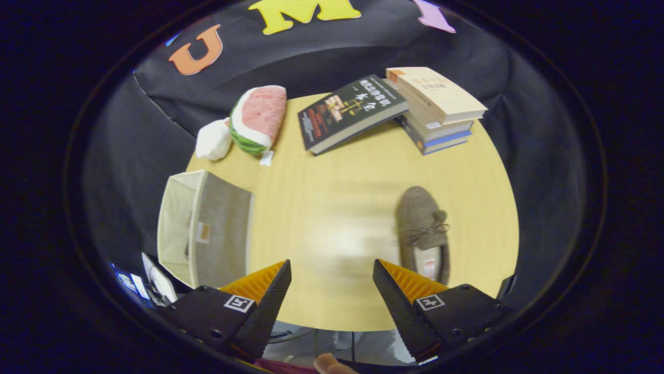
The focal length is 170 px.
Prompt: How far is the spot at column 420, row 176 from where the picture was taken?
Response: Roughly 0.338 meters from the viewpoint.

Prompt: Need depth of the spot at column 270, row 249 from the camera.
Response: I'd estimate 0.335 meters.

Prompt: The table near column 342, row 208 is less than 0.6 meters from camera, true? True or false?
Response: true

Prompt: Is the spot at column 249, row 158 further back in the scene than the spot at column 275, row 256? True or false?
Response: true

